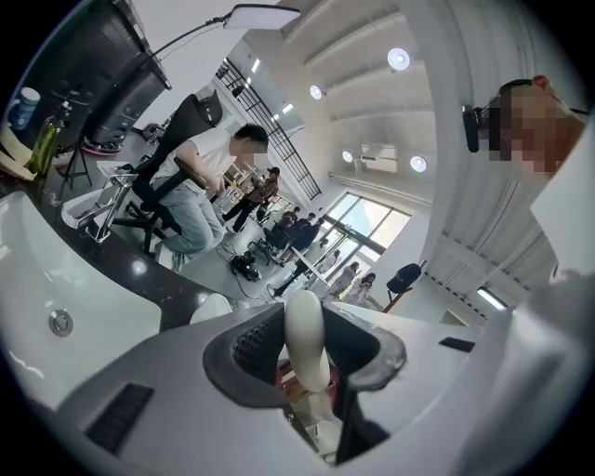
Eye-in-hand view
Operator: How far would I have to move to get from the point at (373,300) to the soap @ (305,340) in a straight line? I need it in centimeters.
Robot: 425.0
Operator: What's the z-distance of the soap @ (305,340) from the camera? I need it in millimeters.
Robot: 80
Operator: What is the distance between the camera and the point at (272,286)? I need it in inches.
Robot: 87.7
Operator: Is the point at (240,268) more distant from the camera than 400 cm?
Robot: No.
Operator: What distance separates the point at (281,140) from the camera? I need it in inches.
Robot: 208.6
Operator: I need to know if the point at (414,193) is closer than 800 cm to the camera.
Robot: Yes.
